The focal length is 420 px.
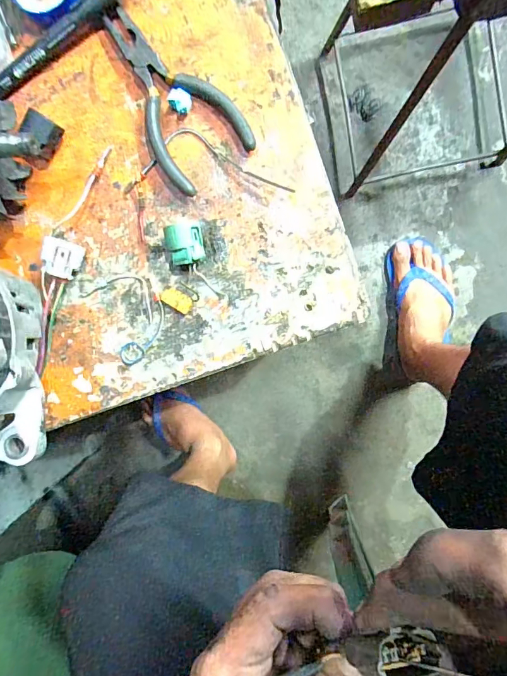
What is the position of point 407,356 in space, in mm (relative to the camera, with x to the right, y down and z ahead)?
(257, 32, 700)

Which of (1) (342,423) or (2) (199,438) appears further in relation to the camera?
(1) (342,423)

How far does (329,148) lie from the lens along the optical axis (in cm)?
76.6

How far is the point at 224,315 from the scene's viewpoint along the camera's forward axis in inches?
12.46

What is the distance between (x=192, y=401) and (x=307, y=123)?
0.608 metres

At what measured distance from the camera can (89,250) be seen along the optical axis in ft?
1.056

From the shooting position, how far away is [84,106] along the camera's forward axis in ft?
1.021

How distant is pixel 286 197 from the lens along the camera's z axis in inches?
11.90

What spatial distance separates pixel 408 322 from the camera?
707mm

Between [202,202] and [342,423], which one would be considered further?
[342,423]

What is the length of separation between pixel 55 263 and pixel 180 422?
1.658 feet

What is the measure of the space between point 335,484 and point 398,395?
213 millimetres

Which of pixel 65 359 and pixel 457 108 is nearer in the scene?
pixel 65 359

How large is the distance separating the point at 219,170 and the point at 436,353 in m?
0.479

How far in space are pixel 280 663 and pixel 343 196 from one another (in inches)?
28.22

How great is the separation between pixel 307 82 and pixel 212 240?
23.70 inches

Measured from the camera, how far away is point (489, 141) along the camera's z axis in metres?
0.736

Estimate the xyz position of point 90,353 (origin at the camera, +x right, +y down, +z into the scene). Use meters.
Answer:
(-0.131, 0.013, 0.333)

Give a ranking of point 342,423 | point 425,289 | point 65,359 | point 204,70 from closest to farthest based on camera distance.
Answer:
1. point 204,70
2. point 65,359
3. point 425,289
4. point 342,423

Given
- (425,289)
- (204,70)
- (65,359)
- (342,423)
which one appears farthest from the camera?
(342,423)

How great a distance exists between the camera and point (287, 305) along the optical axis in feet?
1.021

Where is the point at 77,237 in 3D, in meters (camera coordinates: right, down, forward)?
(-0.136, -0.077, 0.320)

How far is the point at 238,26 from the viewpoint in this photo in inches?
11.58
